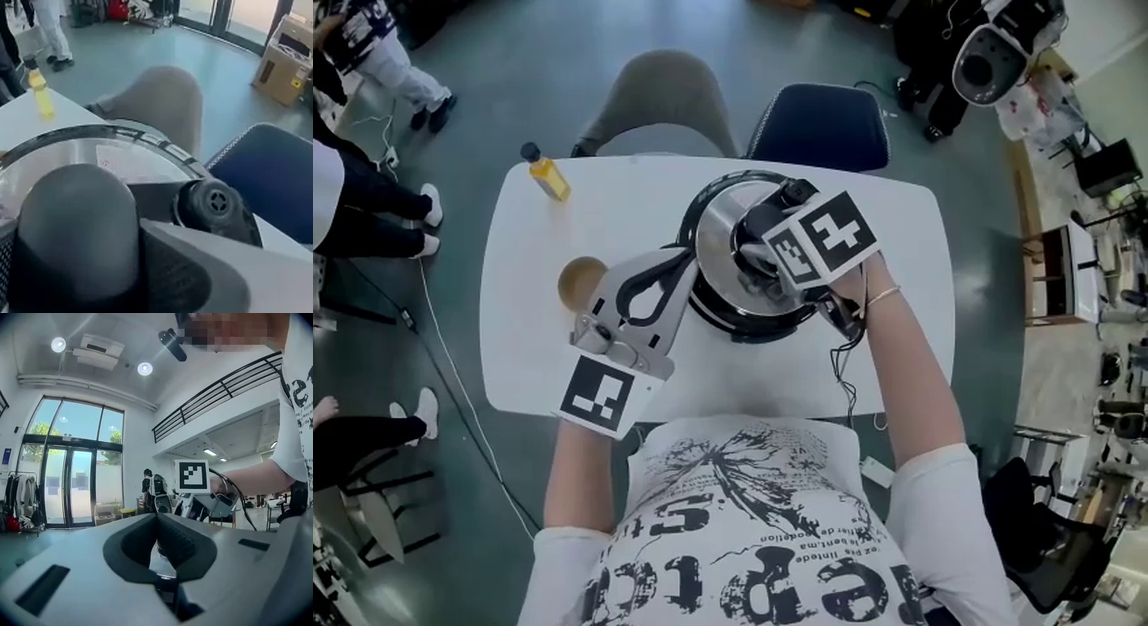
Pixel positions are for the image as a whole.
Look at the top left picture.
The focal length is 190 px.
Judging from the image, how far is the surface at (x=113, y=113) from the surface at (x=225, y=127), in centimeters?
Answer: ~135.5 centimeters.
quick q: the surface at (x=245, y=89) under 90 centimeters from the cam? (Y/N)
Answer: N.
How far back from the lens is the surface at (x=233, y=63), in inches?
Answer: ~103.9 inches.
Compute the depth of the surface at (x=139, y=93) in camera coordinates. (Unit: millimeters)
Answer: ~839 millimeters.
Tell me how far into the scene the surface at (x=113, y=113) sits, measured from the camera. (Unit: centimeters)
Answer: ~86.2 centimeters.
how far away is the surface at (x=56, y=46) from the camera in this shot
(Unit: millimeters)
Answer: ~1865 millimeters.
